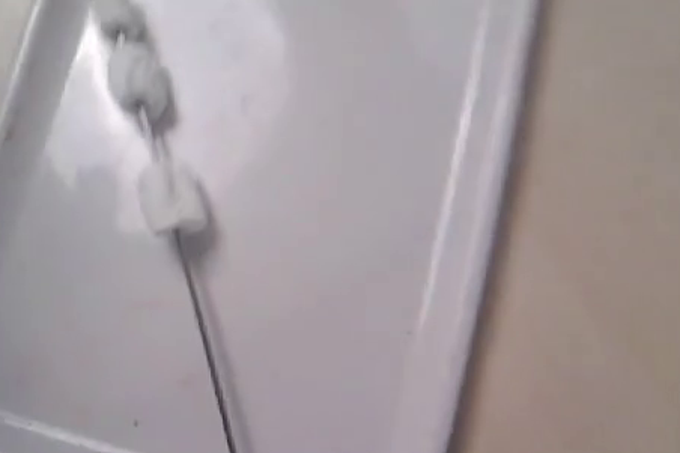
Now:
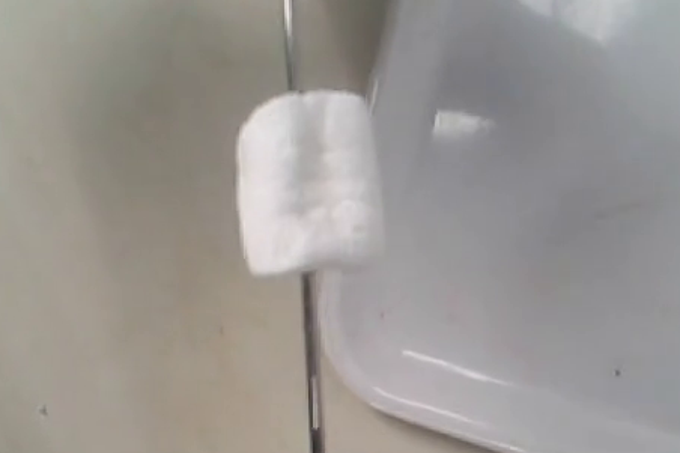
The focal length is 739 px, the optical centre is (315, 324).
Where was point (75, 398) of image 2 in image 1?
out of view
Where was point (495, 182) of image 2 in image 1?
[63, 308]
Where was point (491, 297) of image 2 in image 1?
[54, 393]
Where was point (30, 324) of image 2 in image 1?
out of view
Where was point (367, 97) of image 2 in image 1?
out of view
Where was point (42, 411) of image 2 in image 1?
out of view
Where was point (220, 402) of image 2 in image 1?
out of view
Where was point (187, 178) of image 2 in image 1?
out of view
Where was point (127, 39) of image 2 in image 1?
out of view
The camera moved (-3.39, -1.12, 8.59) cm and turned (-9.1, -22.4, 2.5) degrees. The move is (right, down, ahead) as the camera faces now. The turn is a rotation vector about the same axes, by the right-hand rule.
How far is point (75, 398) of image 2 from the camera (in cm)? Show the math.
Same point in image 1: out of view, so can't triangulate
Depth by eye ≈ 28.9 cm
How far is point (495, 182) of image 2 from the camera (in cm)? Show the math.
Same point in image 1: (63, 308)
Lens distortion: small
Without the rotation = (63, 308) rotated by (9.1, 22.4, -2.5) degrees = (357, 196)
Shift in x = 357 − 495 = -138 px
Pixels from centre = 357 − 315 = 42 px
Depth = (focal length × move right − pixels from centre × move ahead) ÷ shift = (739 × (-3.39) − 42 × 8.59) ÷ (-138) = (-2505.21 − 360.78) ÷ (-138) = -2865.99 ÷ (-138) = 20.8 cm
